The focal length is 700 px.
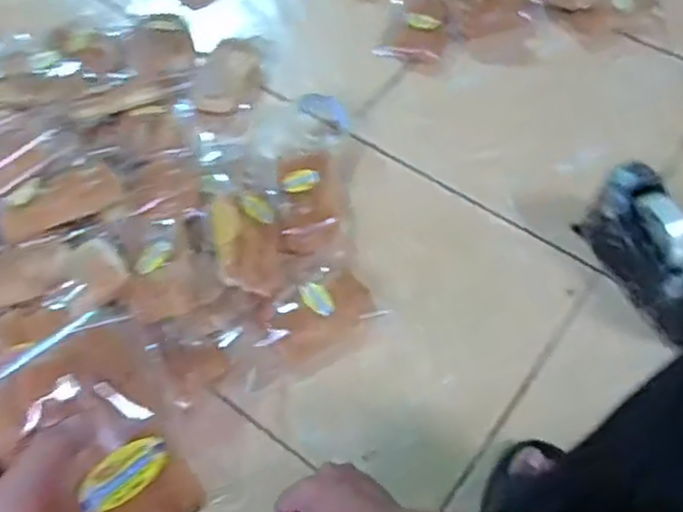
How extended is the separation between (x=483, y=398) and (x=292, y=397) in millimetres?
218

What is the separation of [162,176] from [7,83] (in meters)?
0.264

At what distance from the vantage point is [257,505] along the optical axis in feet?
2.478

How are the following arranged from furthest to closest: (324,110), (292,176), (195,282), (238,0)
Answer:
(238,0)
(324,110)
(292,176)
(195,282)

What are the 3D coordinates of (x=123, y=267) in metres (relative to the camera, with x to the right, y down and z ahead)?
(-0.250, 0.013, 0.810)

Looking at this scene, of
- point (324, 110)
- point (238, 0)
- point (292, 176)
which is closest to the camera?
point (292, 176)

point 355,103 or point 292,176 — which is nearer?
point 292,176

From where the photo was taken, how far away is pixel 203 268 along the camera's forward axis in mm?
815

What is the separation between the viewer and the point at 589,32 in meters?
1.093

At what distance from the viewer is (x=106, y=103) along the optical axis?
40.19 inches

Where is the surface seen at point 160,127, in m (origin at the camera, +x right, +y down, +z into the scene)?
(-0.259, -0.185, 1.010)

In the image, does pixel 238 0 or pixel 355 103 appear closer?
pixel 355 103

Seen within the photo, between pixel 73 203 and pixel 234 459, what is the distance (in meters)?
0.372

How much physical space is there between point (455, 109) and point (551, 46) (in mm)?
217

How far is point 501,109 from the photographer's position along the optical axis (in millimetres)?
1013

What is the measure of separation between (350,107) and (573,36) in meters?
0.369

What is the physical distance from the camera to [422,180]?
0.964m

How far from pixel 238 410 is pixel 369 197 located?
330mm

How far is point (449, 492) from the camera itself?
75.3 cm

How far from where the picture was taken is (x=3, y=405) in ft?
1.176

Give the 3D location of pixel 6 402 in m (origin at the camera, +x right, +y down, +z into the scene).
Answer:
(-0.170, 0.074, 0.360)

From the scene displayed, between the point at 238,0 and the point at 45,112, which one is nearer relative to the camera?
the point at 45,112

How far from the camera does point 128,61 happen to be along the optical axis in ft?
3.547
